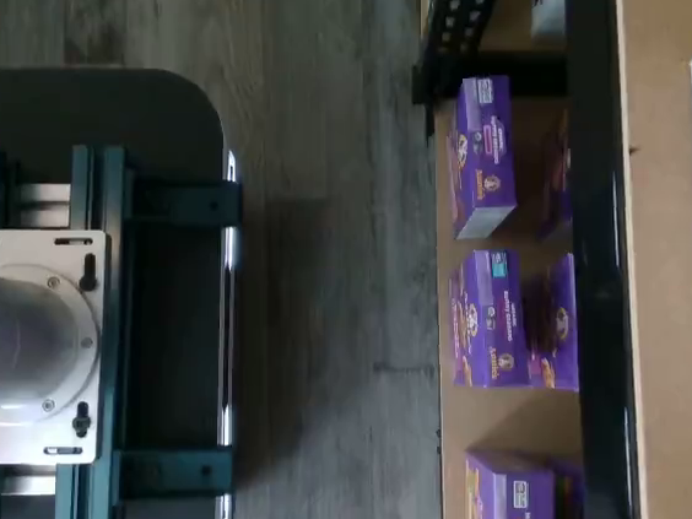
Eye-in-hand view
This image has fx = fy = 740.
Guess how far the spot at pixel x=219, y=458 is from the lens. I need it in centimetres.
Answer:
Roughly 63.7 centimetres.
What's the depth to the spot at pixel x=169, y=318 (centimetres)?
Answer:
Roughly 68.1 centimetres.
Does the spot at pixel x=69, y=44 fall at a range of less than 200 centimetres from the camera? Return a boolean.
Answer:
True
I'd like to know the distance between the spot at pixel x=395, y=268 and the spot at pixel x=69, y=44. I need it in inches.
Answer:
Roughly 22.2 inches.
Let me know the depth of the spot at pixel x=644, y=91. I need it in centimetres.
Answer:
Roughly 30.4 centimetres.
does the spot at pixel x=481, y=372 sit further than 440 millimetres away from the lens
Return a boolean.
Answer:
True
